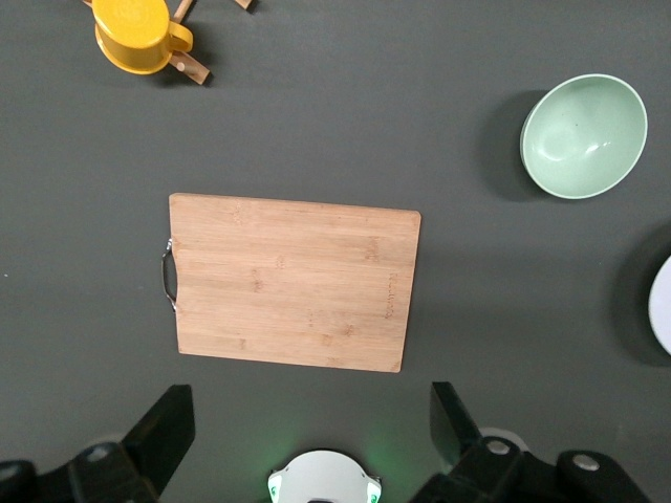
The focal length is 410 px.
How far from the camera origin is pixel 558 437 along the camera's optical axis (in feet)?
2.065

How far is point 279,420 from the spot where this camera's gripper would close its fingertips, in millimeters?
525

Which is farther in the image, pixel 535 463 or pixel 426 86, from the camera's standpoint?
pixel 426 86

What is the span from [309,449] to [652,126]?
0.660 metres

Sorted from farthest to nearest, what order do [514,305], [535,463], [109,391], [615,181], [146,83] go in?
[109,391] → [514,305] → [146,83] → [615,181] → [535,463]

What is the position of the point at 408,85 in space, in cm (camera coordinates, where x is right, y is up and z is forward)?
(8.4, 20.7, 49.1)

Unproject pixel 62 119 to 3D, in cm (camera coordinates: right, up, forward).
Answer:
(-35.6, 17.6, 51.9)

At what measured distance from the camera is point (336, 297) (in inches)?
22.17

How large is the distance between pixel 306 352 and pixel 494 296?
0.279 m

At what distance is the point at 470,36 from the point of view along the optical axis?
47.2 cm

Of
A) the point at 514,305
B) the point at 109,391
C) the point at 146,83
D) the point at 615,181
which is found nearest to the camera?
the point at 615,181

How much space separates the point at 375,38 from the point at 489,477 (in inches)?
19.44

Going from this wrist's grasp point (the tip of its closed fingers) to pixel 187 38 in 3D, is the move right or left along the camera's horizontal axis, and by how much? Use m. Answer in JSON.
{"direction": "left", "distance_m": 0.151}

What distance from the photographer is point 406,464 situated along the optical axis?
2.160 ft

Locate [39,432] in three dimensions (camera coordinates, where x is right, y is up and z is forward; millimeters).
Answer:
(-497, -293, 670)

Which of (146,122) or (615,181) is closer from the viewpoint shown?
(615,181)

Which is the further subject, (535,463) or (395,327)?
(395,327)

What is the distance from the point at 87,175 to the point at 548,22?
0.606 meters

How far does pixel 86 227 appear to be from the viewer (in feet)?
1.840

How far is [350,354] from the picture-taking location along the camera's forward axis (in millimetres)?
591

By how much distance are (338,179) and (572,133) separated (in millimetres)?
293

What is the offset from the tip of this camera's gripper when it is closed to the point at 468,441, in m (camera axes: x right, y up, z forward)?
(0.047, 0.010, -0.050)

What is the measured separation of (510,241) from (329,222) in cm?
24.2

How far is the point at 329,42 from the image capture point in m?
0.481

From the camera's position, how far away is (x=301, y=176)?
0.528 meters

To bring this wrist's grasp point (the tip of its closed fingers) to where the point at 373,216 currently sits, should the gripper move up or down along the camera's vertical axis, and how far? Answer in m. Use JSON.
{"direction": "up", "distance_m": 0.114}

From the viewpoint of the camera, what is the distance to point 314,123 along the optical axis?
508 mm
